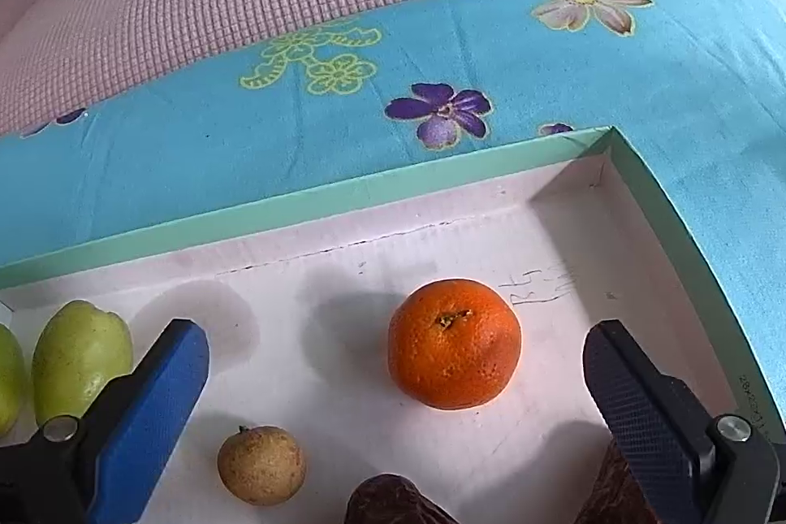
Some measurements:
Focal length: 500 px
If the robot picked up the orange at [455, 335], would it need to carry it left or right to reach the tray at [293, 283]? left
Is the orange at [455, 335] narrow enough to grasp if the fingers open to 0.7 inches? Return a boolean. False
